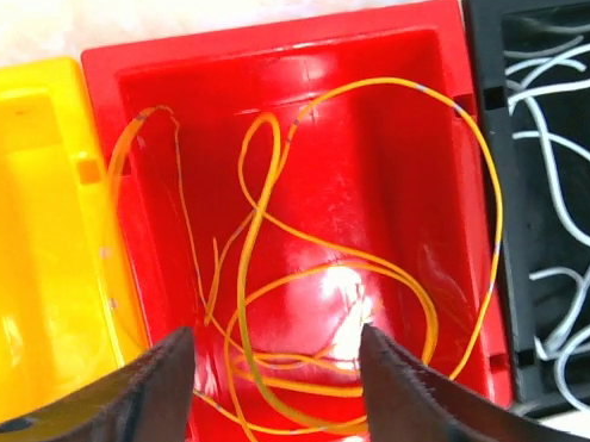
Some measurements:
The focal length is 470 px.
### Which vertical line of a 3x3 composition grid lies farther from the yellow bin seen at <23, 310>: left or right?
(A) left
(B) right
(B)

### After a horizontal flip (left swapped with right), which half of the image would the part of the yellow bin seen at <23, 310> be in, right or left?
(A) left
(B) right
(B)

